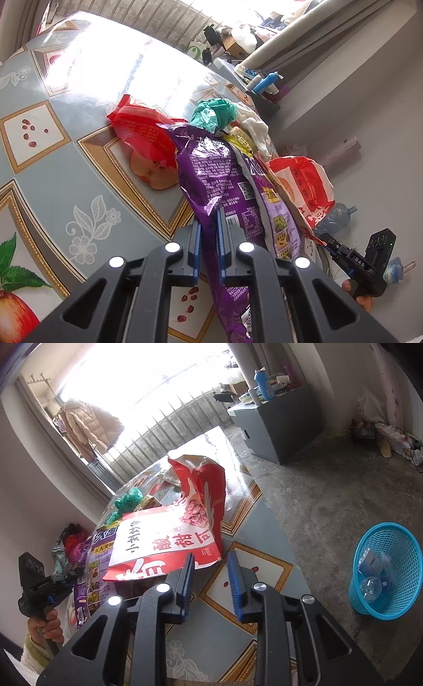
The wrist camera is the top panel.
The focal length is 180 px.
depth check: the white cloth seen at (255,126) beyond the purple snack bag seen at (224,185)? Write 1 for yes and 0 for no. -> 1
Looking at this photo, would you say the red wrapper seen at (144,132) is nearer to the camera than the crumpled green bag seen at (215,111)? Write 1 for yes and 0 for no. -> 1
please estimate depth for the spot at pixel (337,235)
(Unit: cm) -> About 139.2 centimeters
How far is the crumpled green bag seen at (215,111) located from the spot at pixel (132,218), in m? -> About 0.176 meters
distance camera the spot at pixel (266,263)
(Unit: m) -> About 0.067 meters
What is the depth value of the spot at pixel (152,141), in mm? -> About 170 millimeters
